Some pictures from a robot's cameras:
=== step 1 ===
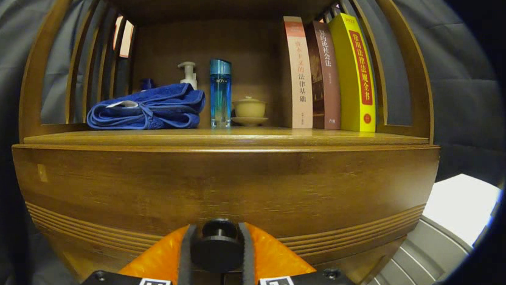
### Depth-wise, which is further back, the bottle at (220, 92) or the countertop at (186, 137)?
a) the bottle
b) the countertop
a) the bottle

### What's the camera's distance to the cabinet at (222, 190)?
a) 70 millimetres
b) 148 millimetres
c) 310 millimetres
b) 148 millimetres

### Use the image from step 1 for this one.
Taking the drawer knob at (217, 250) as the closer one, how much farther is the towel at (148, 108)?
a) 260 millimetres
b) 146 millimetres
b) 146 millimetres

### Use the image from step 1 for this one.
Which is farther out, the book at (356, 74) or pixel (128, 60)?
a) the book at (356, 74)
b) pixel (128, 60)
b) pixel (128, 60)

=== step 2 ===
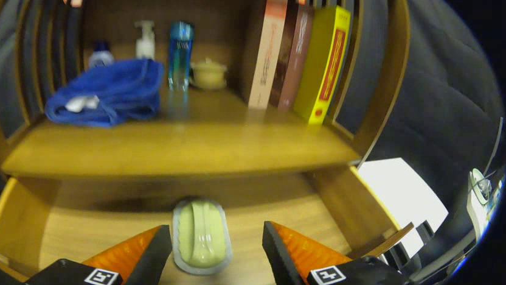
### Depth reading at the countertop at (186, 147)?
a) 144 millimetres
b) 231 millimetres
b) 231 millimetres

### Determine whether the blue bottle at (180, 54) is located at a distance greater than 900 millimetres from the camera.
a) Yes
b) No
b) No

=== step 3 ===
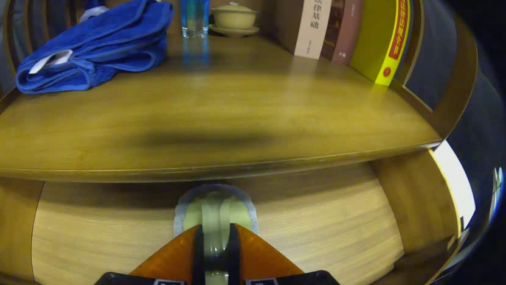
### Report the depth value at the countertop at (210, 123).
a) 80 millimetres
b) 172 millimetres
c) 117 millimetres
c) 117 millimetres

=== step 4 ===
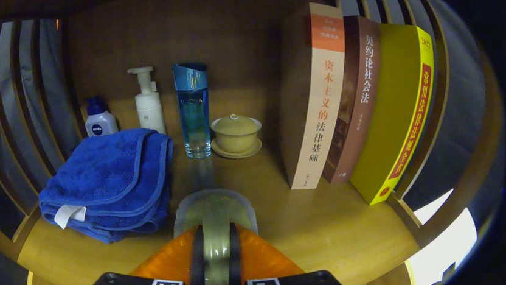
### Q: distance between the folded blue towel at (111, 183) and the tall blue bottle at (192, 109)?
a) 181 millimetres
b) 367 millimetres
a) 181 millimetres

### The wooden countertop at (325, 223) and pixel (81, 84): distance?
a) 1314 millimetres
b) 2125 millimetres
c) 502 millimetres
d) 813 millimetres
c) 502 millimetres

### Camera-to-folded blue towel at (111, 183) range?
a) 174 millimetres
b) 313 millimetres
a) 174 millimetres

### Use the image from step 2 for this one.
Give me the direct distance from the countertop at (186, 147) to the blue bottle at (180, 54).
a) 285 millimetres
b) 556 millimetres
a) 285 millimetres

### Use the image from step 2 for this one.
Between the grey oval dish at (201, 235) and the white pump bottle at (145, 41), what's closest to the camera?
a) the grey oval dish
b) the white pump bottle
a) the grey oval dish

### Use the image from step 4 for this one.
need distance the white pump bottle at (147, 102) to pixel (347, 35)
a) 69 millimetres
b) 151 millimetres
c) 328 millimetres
c) 328 millimetres

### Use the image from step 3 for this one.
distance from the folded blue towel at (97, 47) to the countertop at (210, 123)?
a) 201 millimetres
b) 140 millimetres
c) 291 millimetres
b) 140 millimetres

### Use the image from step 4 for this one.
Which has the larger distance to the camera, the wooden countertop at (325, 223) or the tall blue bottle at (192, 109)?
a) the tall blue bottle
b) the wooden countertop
a) the tall blue bottle

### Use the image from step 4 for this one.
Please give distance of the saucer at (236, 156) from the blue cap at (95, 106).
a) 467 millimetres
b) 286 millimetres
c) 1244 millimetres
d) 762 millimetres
b) 286 millimetres

